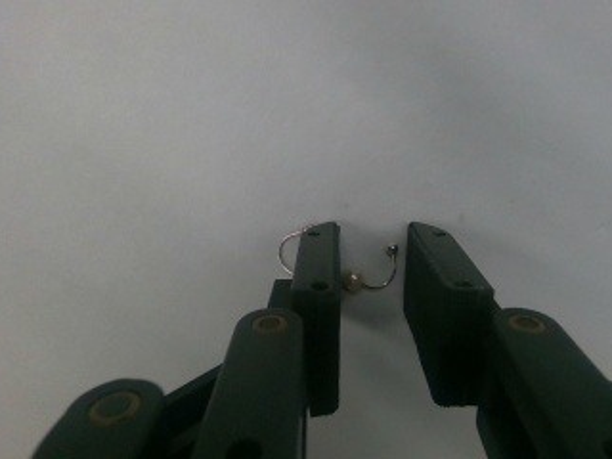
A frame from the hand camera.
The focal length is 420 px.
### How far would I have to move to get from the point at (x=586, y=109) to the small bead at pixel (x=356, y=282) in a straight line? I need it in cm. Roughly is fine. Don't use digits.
Seven centimetres.

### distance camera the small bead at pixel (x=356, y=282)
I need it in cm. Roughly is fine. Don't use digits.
Eleven centimetres.

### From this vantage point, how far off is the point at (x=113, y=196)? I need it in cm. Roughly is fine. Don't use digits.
Eleven centimetres.

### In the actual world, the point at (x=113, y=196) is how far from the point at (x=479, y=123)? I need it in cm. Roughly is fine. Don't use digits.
Nine centimetres.

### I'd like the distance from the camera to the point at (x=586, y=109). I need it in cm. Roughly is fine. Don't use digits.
Ten centimetres.

